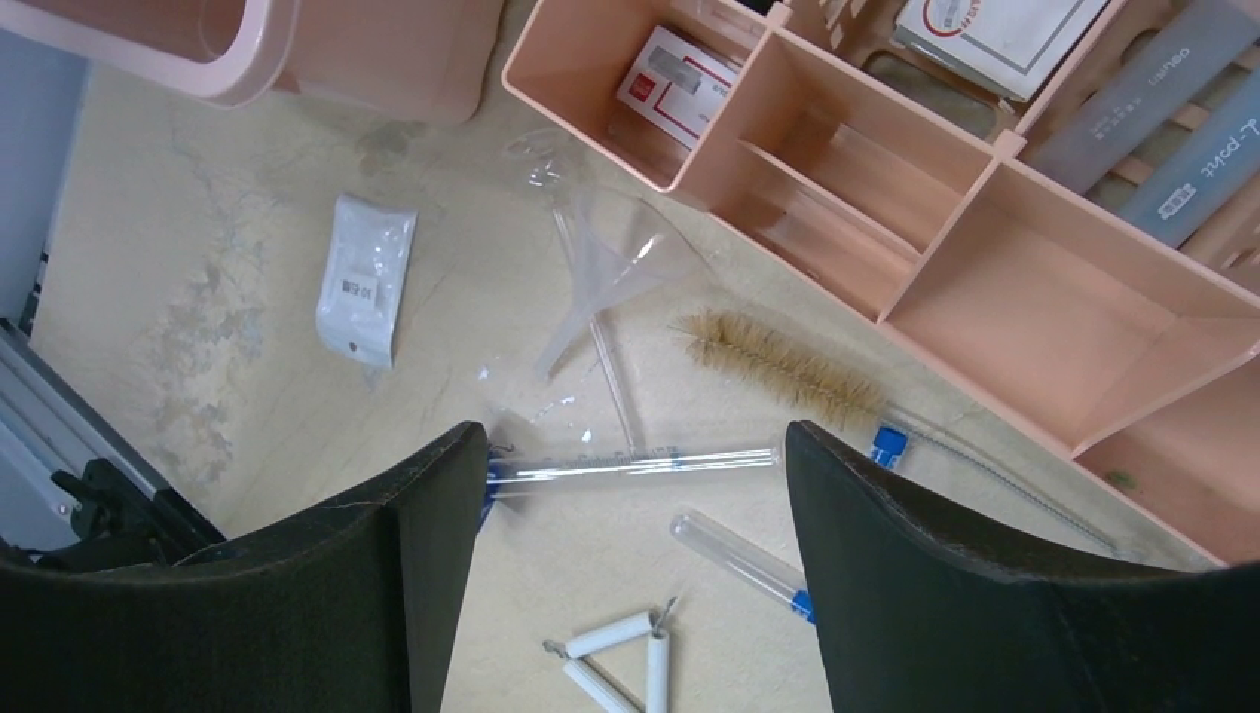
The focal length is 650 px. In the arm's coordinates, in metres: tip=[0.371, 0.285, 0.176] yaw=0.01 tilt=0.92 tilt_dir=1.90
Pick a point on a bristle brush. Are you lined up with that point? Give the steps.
Bristle brush: pixel (780, 364)
Where the gripper would land if it went straight down: (772, 387)
Gap right in the image ≈ 0.004 m
Gap up in the image ≈ 0.011 m
Image right, in the arm's axes = (cos(yaw), sin(yaw)) = (cos(0.01), sin(0.01)) = (1.000, 0.010)
Image up, in the arm's axes = (-sin(yaw), cos(yaw)) = (-0.010, 1.000)
Move = gap right × image right + gap up × image up = 0.004 × (1.000, 0.010) + 0.011 × (-0.010, 1.000) = (0.004, 0.011) m
Goal = tip + move = (0.371, 0.285) + (0.004, 0.011) = (0.375, 0.296) m
Distance to move = √(0.004² + 0.011²) = 0.012 m
Lined up (within 0.02 m)? 0.012 < 0.02, so yes
